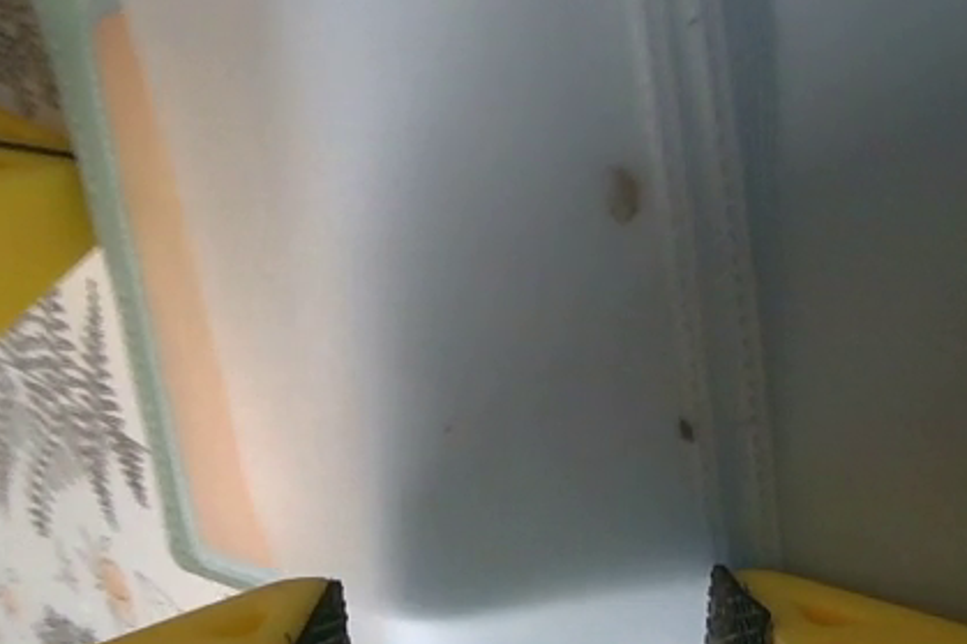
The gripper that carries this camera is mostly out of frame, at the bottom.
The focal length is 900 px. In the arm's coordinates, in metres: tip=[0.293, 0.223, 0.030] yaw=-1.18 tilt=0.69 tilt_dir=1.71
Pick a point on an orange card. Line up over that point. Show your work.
Orange card: at (178, 342)
Spot straight below the gripper: (587, 567)
Offset right in the picture ≈ -0.074 m
Offset up in the picture ≈ 0.012 m
Picture right, in the arm's axes = (cos(yaw), sin(yaw)) = (cos(-1.18), sin(-1.18)) = (0.381, -0.925)
Picture up, in the arm's axes = (-sin(yaw), cos(yaw)) = (0.925, 0.381)
Move = offset right · picture right + offset up · picture up = -0.074 · (0.381, -0.925) + 0.012 · (0.925, 0.381) = (-0.017, 0.073) m
Goal = tip + move = (0.293, 0.223) + (-0.017, 0.073) = (0.276, 0.296) m
Length of the move = √((-0.017)² + 0.073²) = 0.075 m
Lined up to begin with (within 0.02 m)? 0.075 ≥ 0.02, so no
